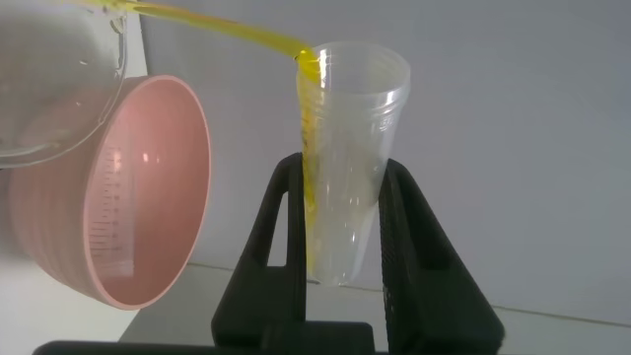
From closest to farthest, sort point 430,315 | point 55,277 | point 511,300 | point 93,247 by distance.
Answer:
point 430,315, point 55,277, point 93,247, point 511,300

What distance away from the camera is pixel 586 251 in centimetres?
34.5

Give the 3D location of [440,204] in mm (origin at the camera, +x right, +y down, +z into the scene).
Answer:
(133, 25, 336)

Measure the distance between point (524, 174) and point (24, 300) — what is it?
411 millimetres

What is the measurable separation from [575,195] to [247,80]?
33.8 cm

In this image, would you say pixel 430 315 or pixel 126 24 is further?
pixel 126 24

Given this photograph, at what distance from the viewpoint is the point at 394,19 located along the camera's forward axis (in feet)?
0.850

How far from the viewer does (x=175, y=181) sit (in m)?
0.267

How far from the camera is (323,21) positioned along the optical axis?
0.264 meters

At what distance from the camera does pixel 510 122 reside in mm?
288

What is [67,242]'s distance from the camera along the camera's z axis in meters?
0.142

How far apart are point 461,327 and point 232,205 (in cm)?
32.1

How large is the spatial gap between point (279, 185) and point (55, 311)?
9.03 inches

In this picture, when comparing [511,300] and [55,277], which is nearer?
[55,277]

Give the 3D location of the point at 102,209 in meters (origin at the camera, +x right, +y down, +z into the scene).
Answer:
(-0.148, 0.020, 0.222)

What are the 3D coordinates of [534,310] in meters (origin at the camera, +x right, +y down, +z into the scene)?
(0.277, 0.161, 0.396)

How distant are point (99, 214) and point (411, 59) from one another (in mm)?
270

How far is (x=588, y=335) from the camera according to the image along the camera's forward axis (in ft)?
1.280

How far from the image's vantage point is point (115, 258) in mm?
220

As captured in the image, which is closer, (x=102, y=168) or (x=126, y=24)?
(x=102, y=168)

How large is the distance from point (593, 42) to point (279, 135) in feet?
0.894

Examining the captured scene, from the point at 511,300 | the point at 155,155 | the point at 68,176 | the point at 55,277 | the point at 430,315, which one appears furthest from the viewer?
the point at 511,300

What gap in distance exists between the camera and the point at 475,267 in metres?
0.370
